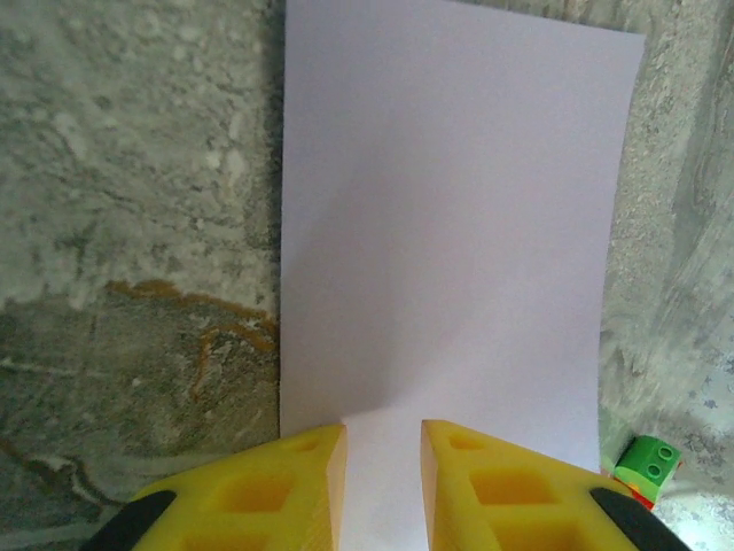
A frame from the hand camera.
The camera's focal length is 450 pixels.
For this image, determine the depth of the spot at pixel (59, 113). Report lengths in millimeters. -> I'd say 42 mm.
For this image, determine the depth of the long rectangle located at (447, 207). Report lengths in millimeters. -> I'd say 83 mm.
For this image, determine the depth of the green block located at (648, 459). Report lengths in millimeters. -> I'd say 328 mm.
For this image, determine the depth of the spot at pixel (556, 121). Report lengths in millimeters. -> I'd say 98 mm.
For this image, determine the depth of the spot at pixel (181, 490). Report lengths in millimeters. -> I'd say 63 mm.
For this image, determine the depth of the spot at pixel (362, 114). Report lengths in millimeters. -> I'd say 64 mm.
